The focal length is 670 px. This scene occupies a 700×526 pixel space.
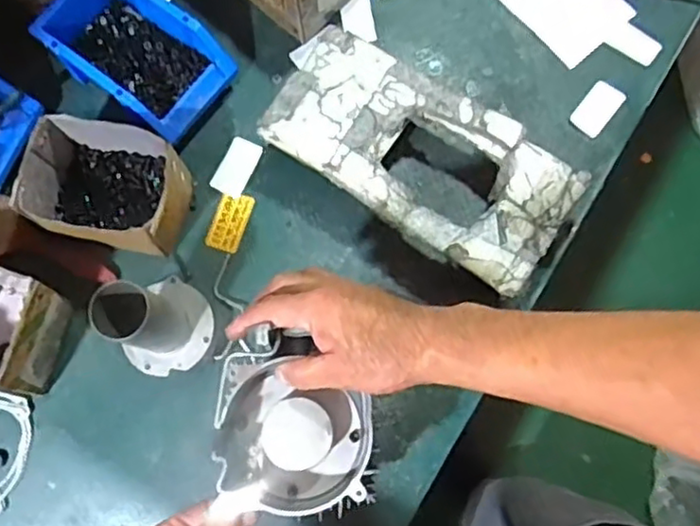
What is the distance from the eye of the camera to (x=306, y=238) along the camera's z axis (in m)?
0.728

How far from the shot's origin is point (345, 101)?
69.0cm

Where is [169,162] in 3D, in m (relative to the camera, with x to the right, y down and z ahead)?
(-0.176, -0.098, 0.656)

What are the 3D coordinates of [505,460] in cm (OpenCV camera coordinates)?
(31.2, 39.5, 134.7)

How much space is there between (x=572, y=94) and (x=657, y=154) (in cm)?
84.7

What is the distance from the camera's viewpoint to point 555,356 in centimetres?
39.1

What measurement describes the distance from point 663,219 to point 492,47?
900 millimetres

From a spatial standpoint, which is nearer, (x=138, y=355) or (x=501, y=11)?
(x=138, y=355)

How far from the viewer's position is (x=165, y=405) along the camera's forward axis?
0.674 metres

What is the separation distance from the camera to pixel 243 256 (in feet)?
2.379

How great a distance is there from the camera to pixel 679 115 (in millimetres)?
1486

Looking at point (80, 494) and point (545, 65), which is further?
point (545, 65)

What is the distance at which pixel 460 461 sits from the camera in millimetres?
1368

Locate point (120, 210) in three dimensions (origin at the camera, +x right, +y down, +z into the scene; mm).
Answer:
(-247, -56, 723)

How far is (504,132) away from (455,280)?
0.525 feet

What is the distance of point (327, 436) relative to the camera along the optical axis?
19.49 inches

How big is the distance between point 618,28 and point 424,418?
49.4 centimetres

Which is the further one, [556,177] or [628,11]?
[628,11]

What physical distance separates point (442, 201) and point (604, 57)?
257mm

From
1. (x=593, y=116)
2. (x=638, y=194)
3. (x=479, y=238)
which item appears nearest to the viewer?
(x=479, y=238)

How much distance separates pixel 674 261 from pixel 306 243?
3.486 feet

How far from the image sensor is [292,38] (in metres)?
0.773

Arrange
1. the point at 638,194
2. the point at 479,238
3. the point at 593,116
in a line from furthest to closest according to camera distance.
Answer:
the point at 638,194 → the point at 593,116 → the point at 479,238
